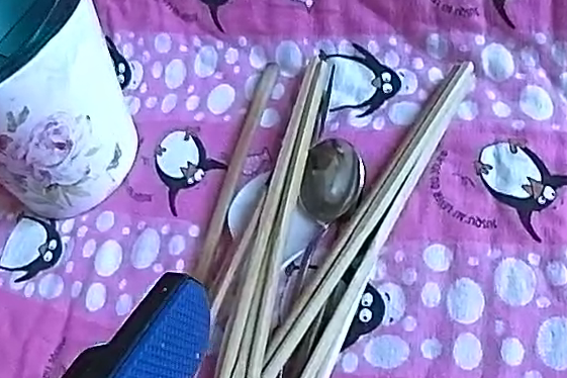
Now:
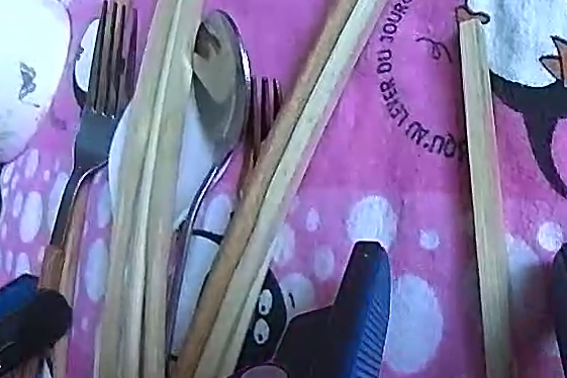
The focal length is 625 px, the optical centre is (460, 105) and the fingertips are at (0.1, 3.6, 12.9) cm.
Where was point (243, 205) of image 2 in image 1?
[345, 247]
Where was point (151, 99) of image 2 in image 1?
[284, 182]
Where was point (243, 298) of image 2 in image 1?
[352, 298]
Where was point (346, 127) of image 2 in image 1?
[415, 212]
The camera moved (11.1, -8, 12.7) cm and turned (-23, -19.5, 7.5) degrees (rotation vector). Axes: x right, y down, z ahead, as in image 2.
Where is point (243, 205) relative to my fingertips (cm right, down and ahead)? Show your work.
Same point in image 1: (345, 247)
Lens distortion: large, but it has little effect on this depth
Corrected for the turn = (345, 247) rotated by (23, 19.5, -7.5) degrees = (565, -10)
Disparity in x = 565 − 243 = 322 px
Pixels from centre = 565 − 460 = 105 px
Depth = (focal length × move right − pixels from centre × move ahead) / disparity = (625 × 11.1 − 105 × 12.7) / 322 = (6937.5 − 1333.5) / 322 = 5604 / 322 = 17.4 cm
Right of the camera ≈ -6.4 cm
Down from the camera ≈ 2.9 cm
Offset = (right, down, depth) − fingertips = (-6.4, 2.9, 17.4) − (0.1, 3.6, 12.9) = (-6.5, -0.7, 4.5) cm
Is that point where the fingertips would close? no
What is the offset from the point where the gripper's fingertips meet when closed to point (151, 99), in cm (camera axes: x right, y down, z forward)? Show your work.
Same point in image 1: (284, 182)
Lens distortion: large, but it has little effect on this depth
Corrected for the turn = (284, 182) rotated by (23, 19.5, -7.5) degrees = (496, -66)
Disparity in x = 496 − 151 = 345 px
Pixels from centre = 496 − 460 = 36 px
Depth = (focal length × move right − pixels from centre × move ahead) / disparity = (625 × 11.1 − 36 × 12.7) / 345 = (6937.5 − 457.2) / 345 = 6480.3 / 345 = 18.8 cm
Right of the camera ≈ -10.2 cm
Down from the camera ≈ -0.2 cm
Offset = (right, down, depth) − fingertips = (-10.2, -0.2, 18.8) − (0.1, 3.6, 12.9) = (-10.3, -3.8, 5.9) cm
Is that point where the fingertips would close? no
